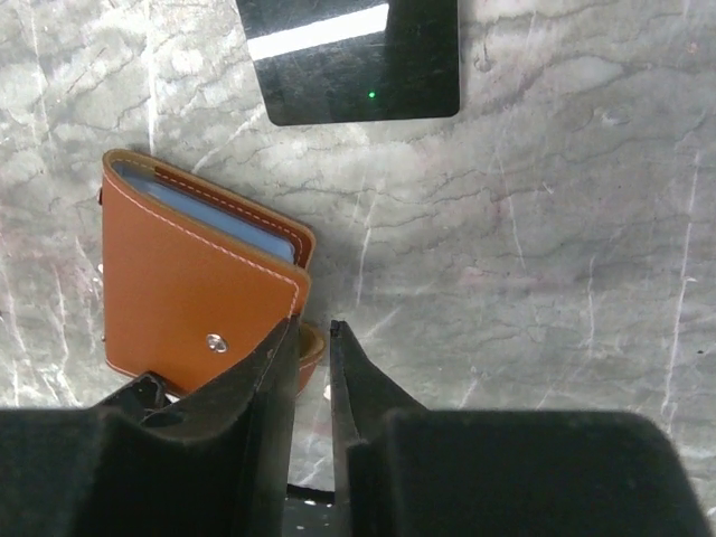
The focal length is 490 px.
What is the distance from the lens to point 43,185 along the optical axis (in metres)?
0.176

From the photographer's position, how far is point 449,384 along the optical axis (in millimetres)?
182

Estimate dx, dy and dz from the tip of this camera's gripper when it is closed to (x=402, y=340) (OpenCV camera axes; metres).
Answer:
(0.030, 0.008, 0.027)

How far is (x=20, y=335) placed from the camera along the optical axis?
9.29 inches

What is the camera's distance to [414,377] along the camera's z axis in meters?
0.185

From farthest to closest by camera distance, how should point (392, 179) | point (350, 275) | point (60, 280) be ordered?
1. point (60, 280)
2. point (350, 275)
3. point (392, 179)

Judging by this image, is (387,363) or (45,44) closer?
(45,44)

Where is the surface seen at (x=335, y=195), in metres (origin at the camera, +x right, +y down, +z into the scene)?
(-0.007, -0.023, 0.149)

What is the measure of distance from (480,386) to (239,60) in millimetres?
135

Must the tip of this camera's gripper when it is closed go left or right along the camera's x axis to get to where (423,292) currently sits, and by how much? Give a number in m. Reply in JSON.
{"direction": "right", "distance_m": 0.036}

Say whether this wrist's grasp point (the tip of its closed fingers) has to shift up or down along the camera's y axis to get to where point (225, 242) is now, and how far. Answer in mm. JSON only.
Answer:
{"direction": "up", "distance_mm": 26}

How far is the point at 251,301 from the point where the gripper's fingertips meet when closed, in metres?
0.022

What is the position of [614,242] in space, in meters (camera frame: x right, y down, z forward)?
(0.070, -0.007, 0.137)

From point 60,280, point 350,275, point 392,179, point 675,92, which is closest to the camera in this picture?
point 675,92

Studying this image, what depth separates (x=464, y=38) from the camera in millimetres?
117

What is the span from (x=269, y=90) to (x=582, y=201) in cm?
9.0

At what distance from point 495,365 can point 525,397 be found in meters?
0.018

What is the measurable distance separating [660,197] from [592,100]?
32mm

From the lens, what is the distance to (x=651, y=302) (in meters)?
0.145

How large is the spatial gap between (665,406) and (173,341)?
0.173 metres

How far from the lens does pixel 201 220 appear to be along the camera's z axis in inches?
5.78

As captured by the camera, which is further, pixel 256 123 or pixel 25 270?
pixel 25 270

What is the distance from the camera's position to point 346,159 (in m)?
0.142

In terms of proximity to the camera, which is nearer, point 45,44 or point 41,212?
point 45,44

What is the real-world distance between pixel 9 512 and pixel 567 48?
12.8cm

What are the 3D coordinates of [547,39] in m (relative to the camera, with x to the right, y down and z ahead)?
(0.043, -0.053, 0.113)

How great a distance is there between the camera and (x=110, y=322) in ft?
0.613
